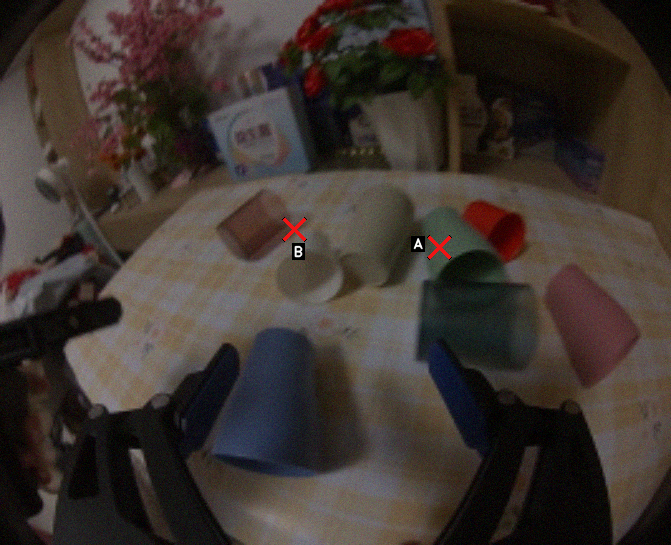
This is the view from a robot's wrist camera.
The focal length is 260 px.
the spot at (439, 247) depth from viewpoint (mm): 220
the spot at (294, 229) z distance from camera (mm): 397
